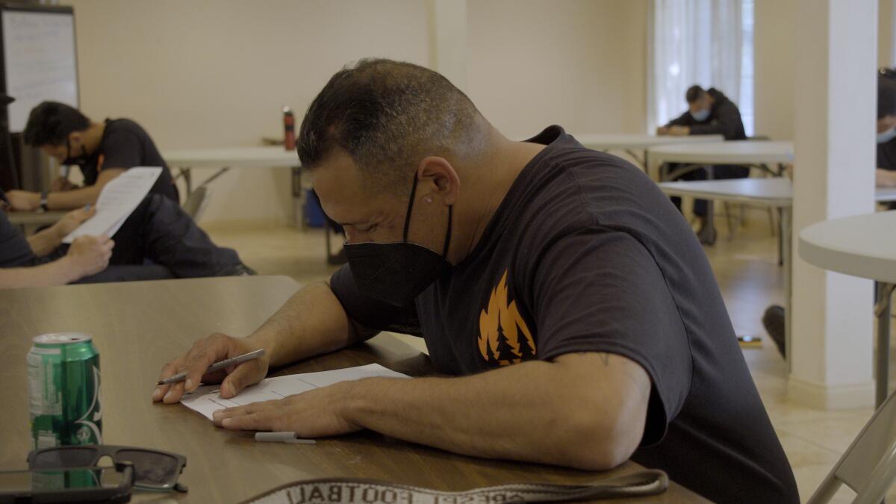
Okay, the white paper seen at (281, 387) versus the green soda can: which one's closer to the camera? Reply in plain English.
The green soda can is the nearer one.
How far are the spot at pixel (605, 237) and the sunglasses seen at (139, 458) from each other? Use meters. A rough figure will do. Reply in plain English.
Roughly 0.5 m.
The pen seen at (216, 366) is how far from the camera? Use meters. A rough figure will do. Reply in plain English.
Roughly 1.7 m from the viewpoint.
In this image, which is closer: the spot at pixel (648, 234) or the black face mask seen at (397, 264)? Reply in plain English.
The spot at pixel (648, 234), I think.
From the pen seen at (216, 366), how far is the green soda can seen at (64, 391)? Use meters. A rough figure will do. Reply in plain English.
Roughly 0.3 m.
The sunglasses: more than 0.6 m from the lens or not? (yes/no)
yes
